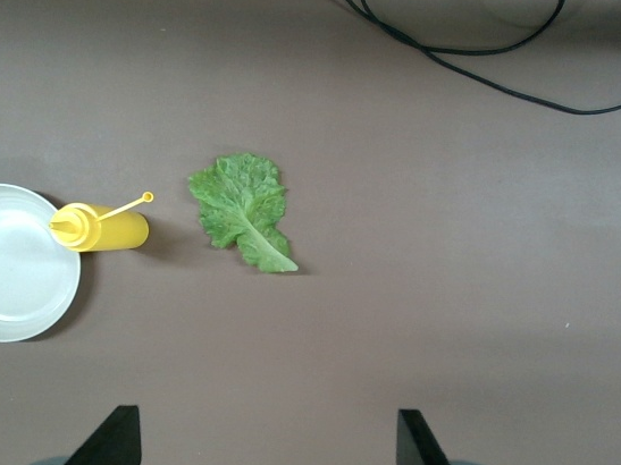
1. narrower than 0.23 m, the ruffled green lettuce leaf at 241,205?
yes
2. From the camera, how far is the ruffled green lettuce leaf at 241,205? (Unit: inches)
21.4 in
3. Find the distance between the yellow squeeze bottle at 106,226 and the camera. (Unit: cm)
43.7 cm
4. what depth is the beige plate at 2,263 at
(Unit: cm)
55.9 cm
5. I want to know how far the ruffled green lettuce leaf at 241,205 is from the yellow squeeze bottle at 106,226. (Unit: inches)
6.4 in
